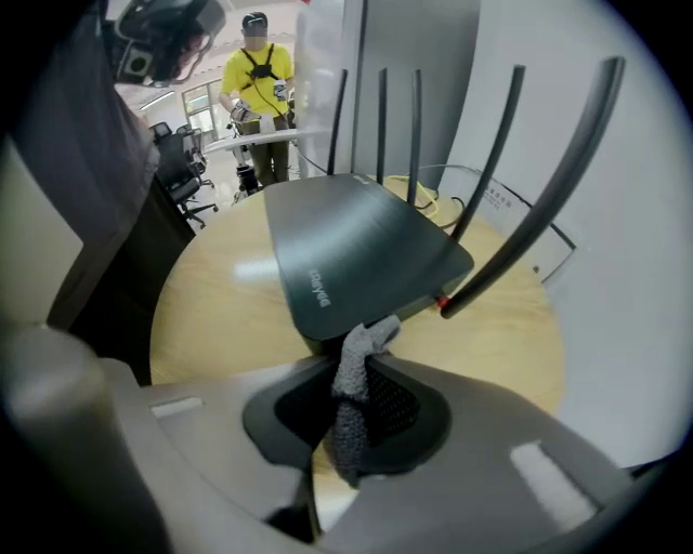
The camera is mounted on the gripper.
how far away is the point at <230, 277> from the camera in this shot 0.160m
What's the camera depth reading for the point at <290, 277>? 0.111m
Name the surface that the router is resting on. A round, light wooden table.
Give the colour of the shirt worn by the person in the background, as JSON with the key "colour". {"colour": "yellow"}
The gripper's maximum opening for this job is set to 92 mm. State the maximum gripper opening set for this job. The maximum gripper opening is set to 92 mm.
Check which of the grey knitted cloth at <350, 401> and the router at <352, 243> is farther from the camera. The router
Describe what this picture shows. A gripper holds a piece of grey knitted cloth next to a dark router with several antennas on a round table, while a person in a yellow shirt stands in the background.
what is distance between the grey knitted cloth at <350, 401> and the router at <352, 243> 0.115m
